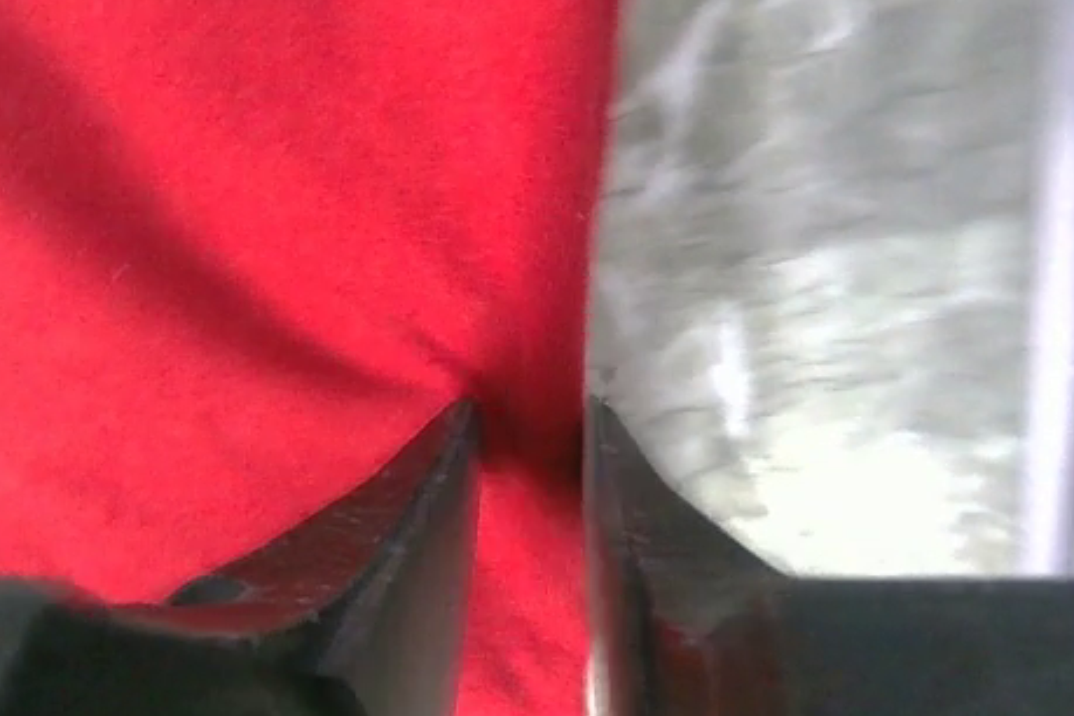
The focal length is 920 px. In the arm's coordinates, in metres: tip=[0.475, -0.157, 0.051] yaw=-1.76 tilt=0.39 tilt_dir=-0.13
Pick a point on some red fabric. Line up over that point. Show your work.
Red fabric: at (202, 62)
Where the gripper would land: (537, 351)
Gap right in the image: about -0.054 m
Gap up in the image: about 0.052 m
Image right, in the arm's axes = (cos(yaw), sin(yaw)) = (cos(-1.76), sin(-1.76)) = (-0.188, -0.982)
Image up, in the arm's axes = (-sin(yaw), cos(yaw)) = (0.982, -0.188)
Move = gap right * image right + gap up * image up = -0.054 * (-0.188, -0.982) + 0.052 * (0.982, -0.188) = (0.061, 0.043) m
New position = tip + move = (0.475, -0.157) + (0.061, 0.043) = (0.536, -0.114) m
Distance to move = sqrt(0.061^2 + 0.043^2) = 0.075 m
Already lined up (within 0.02 m)? 0.075 >= 0.02, so no
